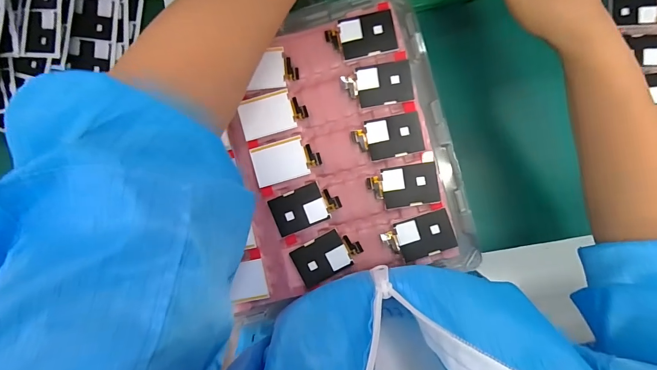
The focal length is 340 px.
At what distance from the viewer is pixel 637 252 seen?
0.819ft

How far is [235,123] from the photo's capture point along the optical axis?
0.299 m

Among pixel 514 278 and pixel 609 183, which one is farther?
pixel 514 278

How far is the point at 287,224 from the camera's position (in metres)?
0.292

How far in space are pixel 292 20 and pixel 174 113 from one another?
20.9 centimetres

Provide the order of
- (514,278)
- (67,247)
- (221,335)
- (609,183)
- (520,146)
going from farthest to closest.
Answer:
(514,278), (520,146), (609,183), (221,335), (67,247)

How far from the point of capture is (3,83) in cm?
38.7

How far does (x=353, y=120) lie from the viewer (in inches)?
11.67

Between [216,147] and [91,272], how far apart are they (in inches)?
3.42

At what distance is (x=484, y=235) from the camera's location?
0.412 metres

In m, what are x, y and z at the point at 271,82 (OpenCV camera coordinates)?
(-0.050, -0.090, 0.294)

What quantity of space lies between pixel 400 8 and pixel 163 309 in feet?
0.958

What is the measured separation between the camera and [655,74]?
0.359 m

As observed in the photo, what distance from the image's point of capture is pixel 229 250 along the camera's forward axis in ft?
0.604

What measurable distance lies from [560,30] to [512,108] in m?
0.165

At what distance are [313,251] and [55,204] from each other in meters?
0.189

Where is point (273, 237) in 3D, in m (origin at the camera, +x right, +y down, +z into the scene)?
(-0.049, 0.047, 0.301)

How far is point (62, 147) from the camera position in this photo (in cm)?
14.3

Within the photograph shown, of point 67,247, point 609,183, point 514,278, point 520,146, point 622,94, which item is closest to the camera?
point 67,247

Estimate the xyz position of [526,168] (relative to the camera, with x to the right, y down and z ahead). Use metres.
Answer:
(0.239, -0.020, 0.405)

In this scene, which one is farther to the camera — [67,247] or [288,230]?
[288,230]

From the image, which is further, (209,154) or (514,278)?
(514,278)

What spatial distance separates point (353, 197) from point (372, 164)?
0.034 meters
